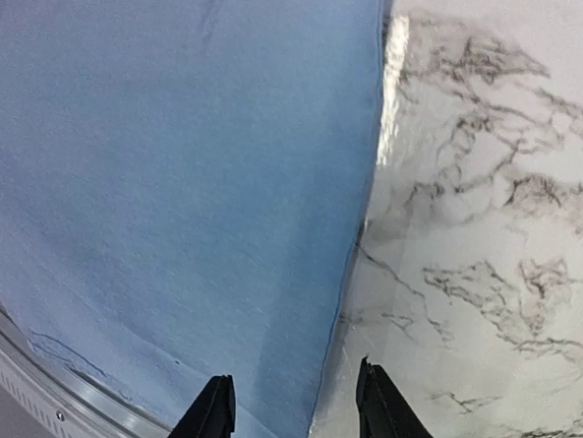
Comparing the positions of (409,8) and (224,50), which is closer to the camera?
(409,8)

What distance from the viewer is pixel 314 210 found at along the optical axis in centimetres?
13.6

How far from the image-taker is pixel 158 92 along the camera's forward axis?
0.15 m

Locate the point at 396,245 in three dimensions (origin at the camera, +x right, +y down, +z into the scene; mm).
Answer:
(41, 10, 128)

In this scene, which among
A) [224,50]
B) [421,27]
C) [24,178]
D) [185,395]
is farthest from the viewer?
[24,178]

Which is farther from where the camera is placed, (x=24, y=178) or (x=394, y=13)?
(x=24, y=178)

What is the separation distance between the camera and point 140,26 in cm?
15.2

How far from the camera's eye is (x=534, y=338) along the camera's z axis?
11.4 centimetres

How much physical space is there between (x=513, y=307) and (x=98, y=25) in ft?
0.87

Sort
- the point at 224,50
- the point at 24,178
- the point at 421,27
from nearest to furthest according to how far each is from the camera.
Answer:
the point at 421,27 < the point at 224,50 < the point at 24,178

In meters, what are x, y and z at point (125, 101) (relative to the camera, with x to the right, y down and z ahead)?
(-0.088, -0.062, 0.157)

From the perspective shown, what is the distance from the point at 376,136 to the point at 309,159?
0.03 meters

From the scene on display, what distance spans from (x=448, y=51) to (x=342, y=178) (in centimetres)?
6.9

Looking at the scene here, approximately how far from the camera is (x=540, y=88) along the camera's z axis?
10.5 centimetres

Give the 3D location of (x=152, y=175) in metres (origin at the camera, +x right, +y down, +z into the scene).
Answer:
(-0.068, -0.021, 0.156)

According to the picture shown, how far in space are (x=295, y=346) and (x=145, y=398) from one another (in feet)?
0.36

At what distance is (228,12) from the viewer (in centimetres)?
13.8

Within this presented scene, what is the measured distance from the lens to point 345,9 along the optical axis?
124mm

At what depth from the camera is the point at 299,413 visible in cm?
14.5

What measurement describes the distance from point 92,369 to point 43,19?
26.0 centimetres

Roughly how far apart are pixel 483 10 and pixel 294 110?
9.5cm

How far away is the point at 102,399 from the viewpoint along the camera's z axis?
0.617ft

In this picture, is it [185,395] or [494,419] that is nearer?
[494,419]
